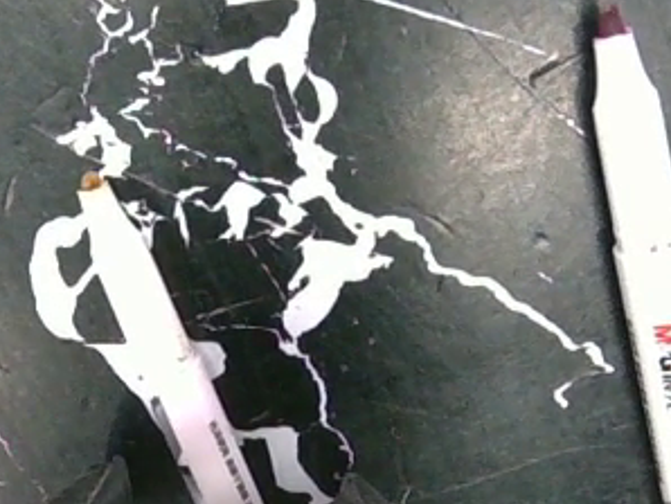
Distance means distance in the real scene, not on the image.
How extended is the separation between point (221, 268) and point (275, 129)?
0.073ft

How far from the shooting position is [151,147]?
4.94 inches

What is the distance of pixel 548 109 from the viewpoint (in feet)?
0.419

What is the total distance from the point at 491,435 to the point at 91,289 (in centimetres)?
6.8

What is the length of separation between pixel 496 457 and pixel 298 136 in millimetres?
63

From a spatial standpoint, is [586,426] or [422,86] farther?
[586,426]

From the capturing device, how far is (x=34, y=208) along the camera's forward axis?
127 millimetres

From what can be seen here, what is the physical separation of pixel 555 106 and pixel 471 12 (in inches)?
0.69

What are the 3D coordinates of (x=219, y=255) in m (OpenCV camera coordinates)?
(-0.017, 0.001, 0.132)

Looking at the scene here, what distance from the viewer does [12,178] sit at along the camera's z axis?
126 mm

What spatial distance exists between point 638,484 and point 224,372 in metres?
0.072

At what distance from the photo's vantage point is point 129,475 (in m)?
0.139

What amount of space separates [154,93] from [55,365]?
0.151 ft

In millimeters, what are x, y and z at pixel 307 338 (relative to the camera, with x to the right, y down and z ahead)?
(-5, 14, 137)

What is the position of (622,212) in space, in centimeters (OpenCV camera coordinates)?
(3.9, -0.5, 12.8)

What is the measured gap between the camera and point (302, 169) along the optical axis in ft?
0.421

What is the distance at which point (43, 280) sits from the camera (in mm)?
131

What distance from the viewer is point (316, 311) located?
136mm

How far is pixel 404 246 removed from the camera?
0.133 m
